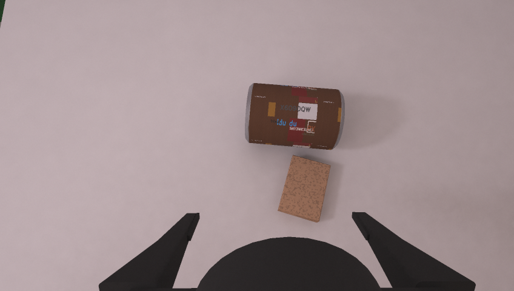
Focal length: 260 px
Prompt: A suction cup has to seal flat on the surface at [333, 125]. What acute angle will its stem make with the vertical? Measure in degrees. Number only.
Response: 38

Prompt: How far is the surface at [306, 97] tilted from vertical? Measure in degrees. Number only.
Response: 81

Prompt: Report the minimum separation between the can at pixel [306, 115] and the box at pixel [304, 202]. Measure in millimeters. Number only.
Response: 11

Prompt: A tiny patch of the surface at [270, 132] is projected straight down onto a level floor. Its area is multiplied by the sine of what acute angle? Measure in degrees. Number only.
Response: 28

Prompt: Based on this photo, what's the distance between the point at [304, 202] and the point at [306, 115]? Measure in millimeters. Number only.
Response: 102

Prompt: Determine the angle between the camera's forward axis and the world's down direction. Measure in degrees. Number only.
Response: 22

